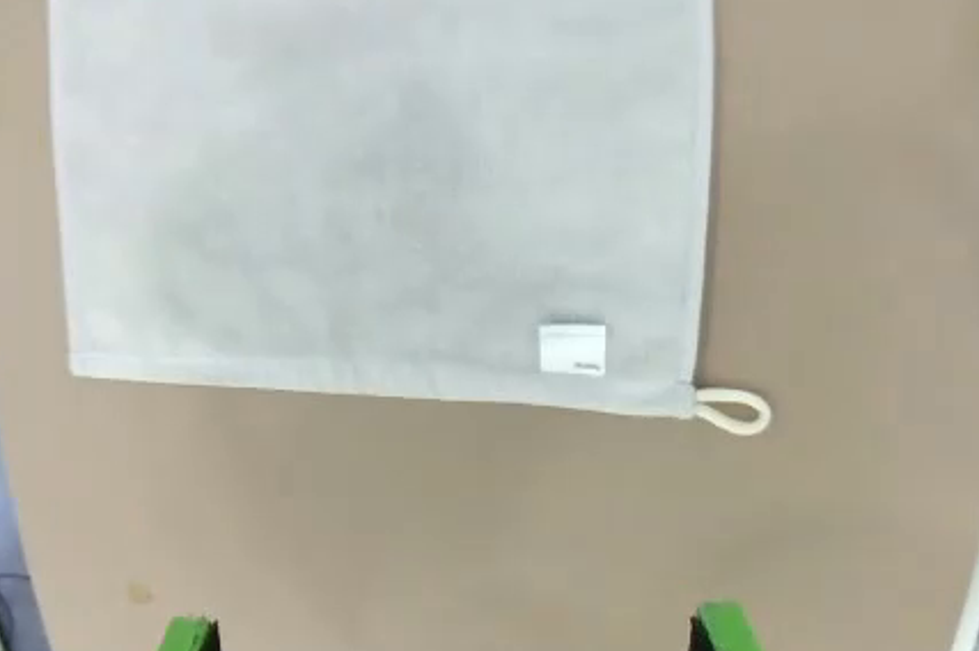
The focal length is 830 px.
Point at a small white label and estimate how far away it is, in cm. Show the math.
Position in the image: (574, 347)
Opposite edges: (539, 349), (604, 349)
Apparent span = 604 − 539 = 65 px
Actual span ≈ 3.0 cm
Depth = focal length × actual span / apparent span = 830 × 3.0 / 65 = 38.3 cm
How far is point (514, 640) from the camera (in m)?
0.449
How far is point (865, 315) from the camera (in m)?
0.347
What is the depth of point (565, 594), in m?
0.431
